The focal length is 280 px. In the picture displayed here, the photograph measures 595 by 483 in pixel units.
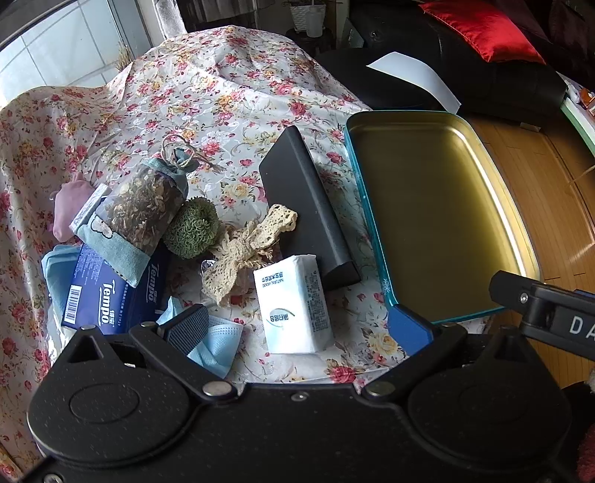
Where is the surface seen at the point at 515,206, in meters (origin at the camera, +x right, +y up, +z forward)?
(0.263, 0.044, 0.263)

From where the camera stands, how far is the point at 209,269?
0.239 metres

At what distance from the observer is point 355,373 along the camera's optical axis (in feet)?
0.707

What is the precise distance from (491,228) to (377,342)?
20.7cm

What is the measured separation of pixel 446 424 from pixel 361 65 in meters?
0.763

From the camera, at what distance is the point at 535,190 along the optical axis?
2.426 feet

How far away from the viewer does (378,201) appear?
1.016 feet

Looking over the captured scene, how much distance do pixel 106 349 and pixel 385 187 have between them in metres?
0.316

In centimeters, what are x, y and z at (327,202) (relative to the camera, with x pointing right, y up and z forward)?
(2.1, 3.2, 22.2)

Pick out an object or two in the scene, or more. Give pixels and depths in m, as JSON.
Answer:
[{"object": "herb sachet", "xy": [145, 208], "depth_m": 0.197}, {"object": "floral cloth", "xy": [223, 93], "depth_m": 0.398}, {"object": "tray", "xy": [439, 223], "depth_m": 0.295}, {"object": "Tempo tissue pack", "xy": [108, 297], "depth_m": 0.194}, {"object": "white tissue pack", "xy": [296, 305], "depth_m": 0.190}, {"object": "dark rigid box", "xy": [309, 208], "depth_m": 0.229}]

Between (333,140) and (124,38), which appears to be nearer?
(333,140)

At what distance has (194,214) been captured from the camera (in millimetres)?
226

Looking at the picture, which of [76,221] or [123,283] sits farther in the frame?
[76,221]

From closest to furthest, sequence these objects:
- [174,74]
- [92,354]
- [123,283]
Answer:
1. [92,354]
2. [123,283]
3. [174,74]

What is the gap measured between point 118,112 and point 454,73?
97.1cm

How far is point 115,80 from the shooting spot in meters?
0.458

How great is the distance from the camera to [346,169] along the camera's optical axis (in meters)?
0.328

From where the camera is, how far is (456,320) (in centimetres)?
22.3
